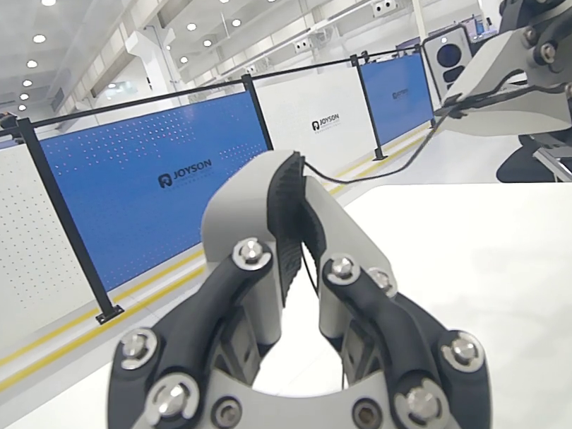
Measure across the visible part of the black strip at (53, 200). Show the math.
Physical size ≈ 113.7 cm
Endpoints: (17, 124), (111, 318)
Size in pixels = sqrt((111 - 17)^2 + (318 - 124)^2) = 216 px
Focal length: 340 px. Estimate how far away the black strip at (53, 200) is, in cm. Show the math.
Distance = focal length * physical size / size in pixels = 340 * 113.7 / 216 = 179.0 cm
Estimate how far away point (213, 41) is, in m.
6.439
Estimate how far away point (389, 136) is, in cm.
383.0
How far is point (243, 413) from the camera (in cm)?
6.0
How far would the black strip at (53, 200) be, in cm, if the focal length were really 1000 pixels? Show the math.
Distance = focal length * physical size / size in pixels = 1000 * 113.7 / 216 = 526.4 cm
